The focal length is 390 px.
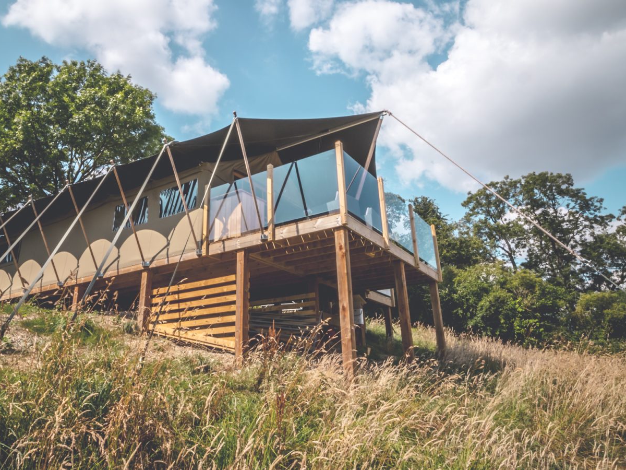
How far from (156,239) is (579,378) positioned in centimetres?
904

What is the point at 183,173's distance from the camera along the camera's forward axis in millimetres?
10165

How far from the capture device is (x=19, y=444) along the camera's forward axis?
2334 mm

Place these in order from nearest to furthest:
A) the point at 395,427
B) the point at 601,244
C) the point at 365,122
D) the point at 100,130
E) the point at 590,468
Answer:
the point at 395,427
the point at 590,468
the point at 365,122
the point at 100,130
the point at 601,244

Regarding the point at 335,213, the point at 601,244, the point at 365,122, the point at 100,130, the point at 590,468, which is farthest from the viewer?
the point at 601,244

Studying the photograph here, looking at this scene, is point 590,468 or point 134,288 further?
point 134,288

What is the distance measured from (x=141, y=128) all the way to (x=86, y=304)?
14294mm

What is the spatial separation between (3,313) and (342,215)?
668 centimetres

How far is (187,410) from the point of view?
3.13m

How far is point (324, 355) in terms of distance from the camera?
5.32 m

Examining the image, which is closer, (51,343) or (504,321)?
(51,343)

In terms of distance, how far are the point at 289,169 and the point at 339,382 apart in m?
4.29

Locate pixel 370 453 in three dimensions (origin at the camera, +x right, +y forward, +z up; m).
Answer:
(0.46, 3.29, -1.79)

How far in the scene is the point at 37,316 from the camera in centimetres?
738

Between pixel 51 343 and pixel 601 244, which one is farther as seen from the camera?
pixel 601 244

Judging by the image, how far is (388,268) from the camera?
9.81m

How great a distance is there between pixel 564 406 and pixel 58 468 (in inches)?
252

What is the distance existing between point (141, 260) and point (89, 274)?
2296 mm

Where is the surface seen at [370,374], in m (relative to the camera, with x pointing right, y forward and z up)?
(0.83, 5.97, -2.08)

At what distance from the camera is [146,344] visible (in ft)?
10.3

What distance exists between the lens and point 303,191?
25.1 feet

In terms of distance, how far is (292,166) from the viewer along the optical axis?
25.5 feet

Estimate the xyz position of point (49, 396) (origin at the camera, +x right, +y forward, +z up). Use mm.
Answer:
(-1984, 2787, -1217)
